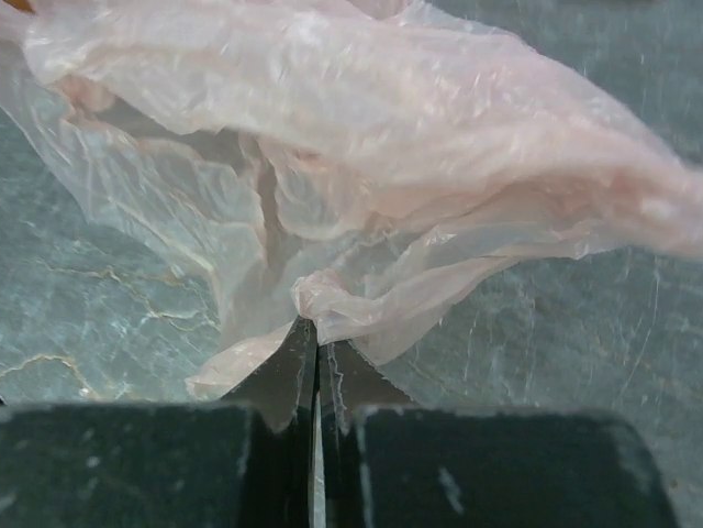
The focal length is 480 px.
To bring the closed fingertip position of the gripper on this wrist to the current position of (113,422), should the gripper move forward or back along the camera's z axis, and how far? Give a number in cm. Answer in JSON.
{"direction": "back", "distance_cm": 11.7}

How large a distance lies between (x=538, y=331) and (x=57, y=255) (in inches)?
12.86

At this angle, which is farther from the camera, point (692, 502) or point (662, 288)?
point (662, 288)

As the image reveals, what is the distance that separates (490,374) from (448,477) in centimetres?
26.7

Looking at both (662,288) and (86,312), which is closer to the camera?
(662,288)

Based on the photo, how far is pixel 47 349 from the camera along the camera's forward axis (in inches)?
12.19

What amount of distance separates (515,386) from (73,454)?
27.9 cm

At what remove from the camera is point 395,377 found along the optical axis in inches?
11.26

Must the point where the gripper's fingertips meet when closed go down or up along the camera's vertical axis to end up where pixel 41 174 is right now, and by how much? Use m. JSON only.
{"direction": "up", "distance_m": 0.086}

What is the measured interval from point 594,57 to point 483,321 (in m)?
0.198

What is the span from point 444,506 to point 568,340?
282mm

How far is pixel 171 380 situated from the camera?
29.7cm

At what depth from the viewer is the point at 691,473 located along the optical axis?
261mm

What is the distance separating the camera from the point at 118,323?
0.310 m

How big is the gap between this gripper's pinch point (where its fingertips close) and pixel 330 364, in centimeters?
5.1

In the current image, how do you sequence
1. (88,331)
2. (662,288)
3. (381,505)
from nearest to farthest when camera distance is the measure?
(381,505) < (662,288) < (88,331)

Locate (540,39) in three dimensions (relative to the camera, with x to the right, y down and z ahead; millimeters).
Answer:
(132, -157, 337)

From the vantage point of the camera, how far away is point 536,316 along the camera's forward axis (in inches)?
11.35

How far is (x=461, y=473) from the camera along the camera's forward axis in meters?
0.031

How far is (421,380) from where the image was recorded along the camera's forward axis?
28.4 centimetres

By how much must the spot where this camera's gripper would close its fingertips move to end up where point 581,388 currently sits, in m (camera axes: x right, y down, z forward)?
(0.141, 0.054, 0.127)

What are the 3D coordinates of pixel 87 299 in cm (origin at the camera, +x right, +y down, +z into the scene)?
(-18.2, 2.5, 31.6)

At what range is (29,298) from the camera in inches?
12.62

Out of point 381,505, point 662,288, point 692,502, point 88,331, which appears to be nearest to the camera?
point 381,505

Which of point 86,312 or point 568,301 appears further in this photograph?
point 86,312

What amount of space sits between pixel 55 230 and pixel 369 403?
33.9 centimetres

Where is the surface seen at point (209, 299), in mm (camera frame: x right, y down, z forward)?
(-94, 24, 308)
